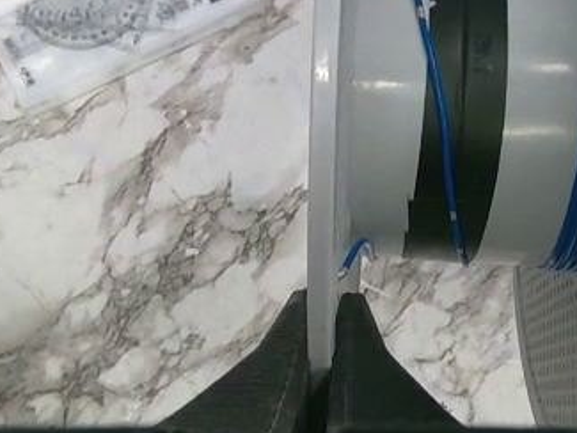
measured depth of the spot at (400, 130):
14.7 centimetres
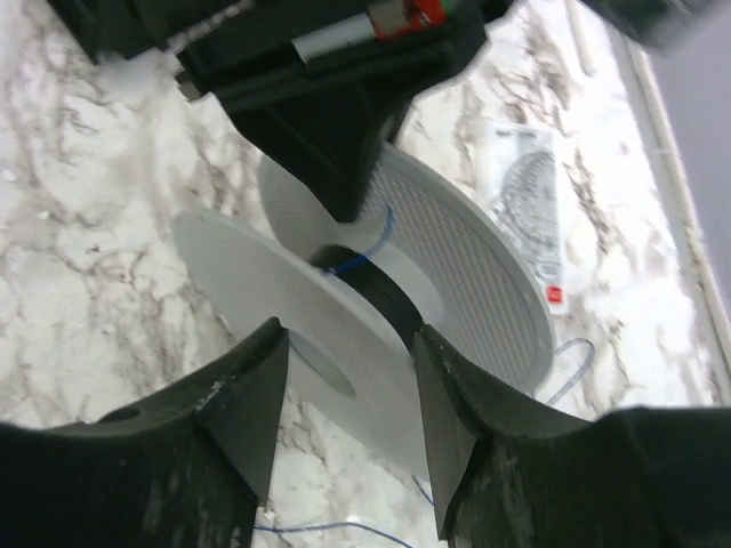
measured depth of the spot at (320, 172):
18.9 centimetres
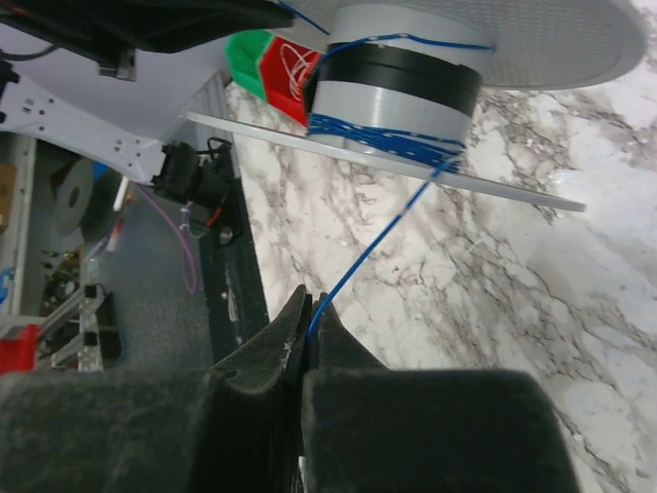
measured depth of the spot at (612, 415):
32.4 centimetres
